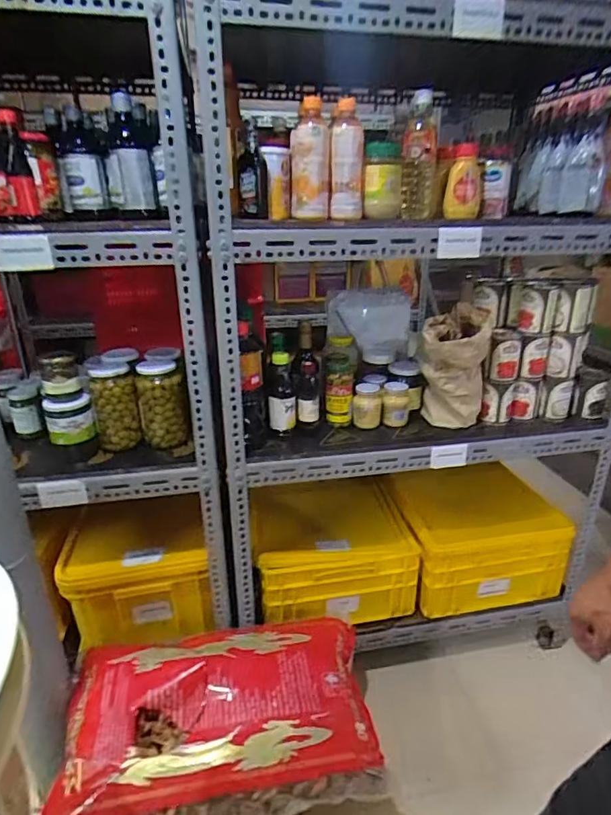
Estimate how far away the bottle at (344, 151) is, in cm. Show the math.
Edge pixels: (347, 96), (347, 221)
True size ≈ 21.4 cm
Apparent size = 221 - 96 = 125 px
Focal length ≈ 480 px
Distance from the camera = focal length × true size / apparent size = 480 × 21.4 / 125 = 82.2 cm
